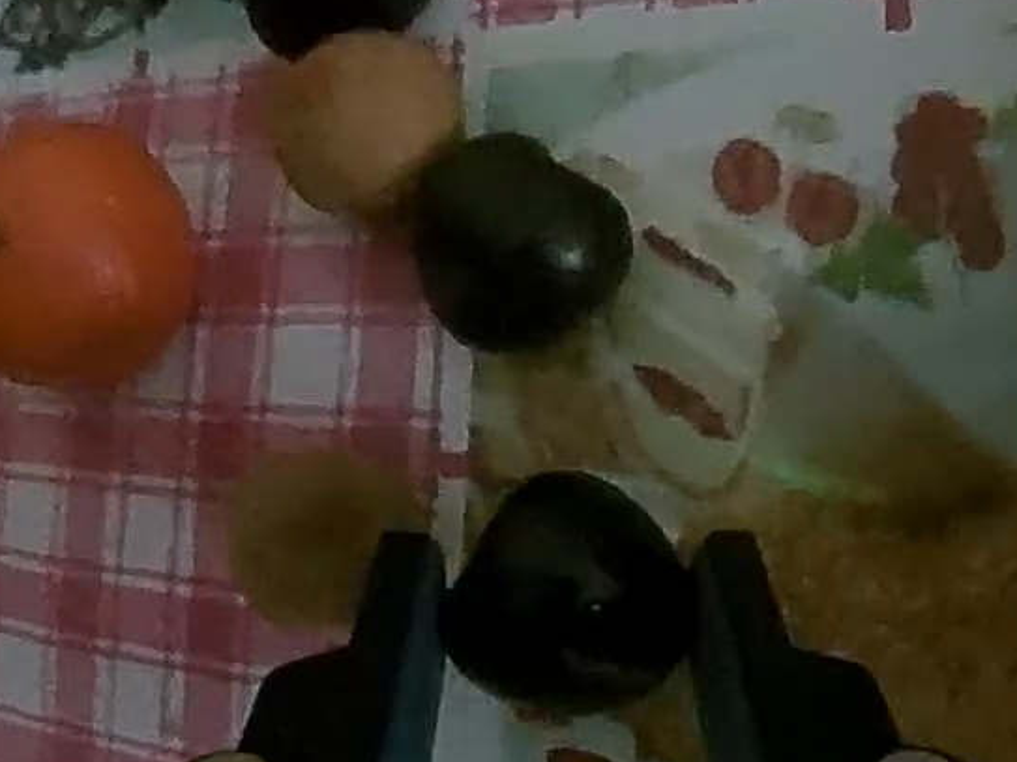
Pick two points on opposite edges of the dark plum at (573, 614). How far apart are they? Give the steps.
Actual span ≈ 2.6 cm
Edges: (519, 707), (638, 504)
Span in the image = sqrt((638 - 519)^2 + (707 - 504)^2) = 235 px
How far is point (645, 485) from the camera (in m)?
0.141
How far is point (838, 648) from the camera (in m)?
0.129
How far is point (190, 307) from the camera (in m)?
0.160
